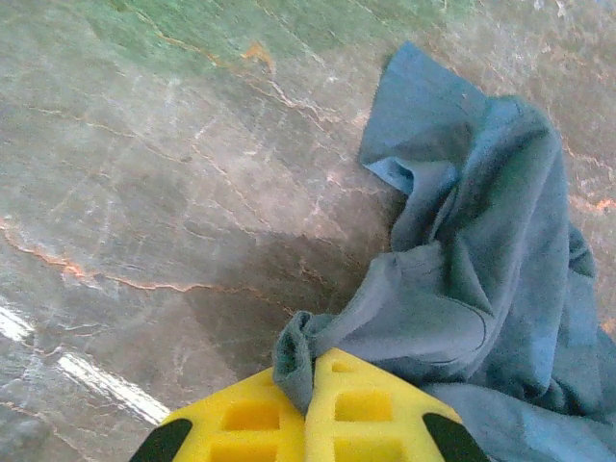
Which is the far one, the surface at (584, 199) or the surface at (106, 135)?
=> the surface at (584, 199)
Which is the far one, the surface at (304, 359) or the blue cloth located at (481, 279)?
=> the blue cloth located at (481, 279)
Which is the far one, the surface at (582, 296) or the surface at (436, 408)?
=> the surface at (582, 296)
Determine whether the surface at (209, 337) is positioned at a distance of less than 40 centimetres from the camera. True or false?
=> true
